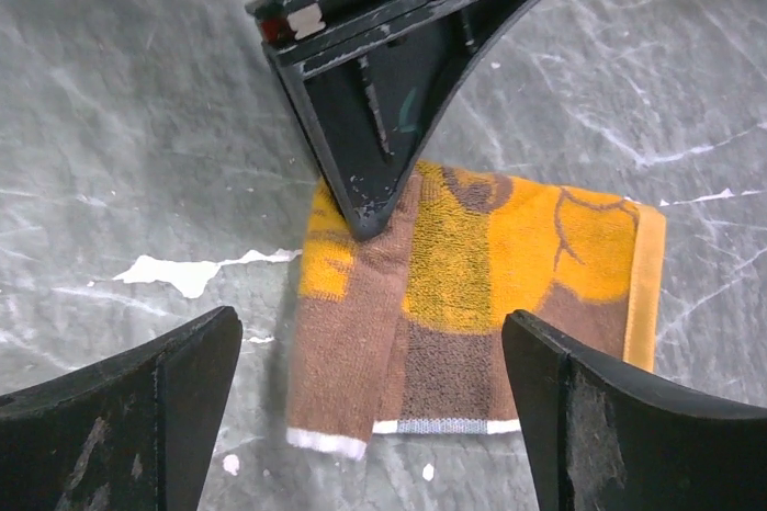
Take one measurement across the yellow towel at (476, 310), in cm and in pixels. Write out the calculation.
Actual size ≈ 12.9 cm
Edge pixels: (465, 433), (489, 174)
Size in pixels = √((489 - 465)² + (433 - 174)²) = 260 px
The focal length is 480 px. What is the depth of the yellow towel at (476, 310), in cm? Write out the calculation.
Depth = focal length · actual size / size in pixels = 480 · 12.9 / 260 = 23.8 cm
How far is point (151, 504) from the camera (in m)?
0.094
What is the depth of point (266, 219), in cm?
21.8
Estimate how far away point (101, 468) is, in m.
0.077
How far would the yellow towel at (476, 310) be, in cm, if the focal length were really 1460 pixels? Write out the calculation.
Depth = focal length · actual size / size in pixels = 1460 · 12.9 / 260 = 72.4 cm
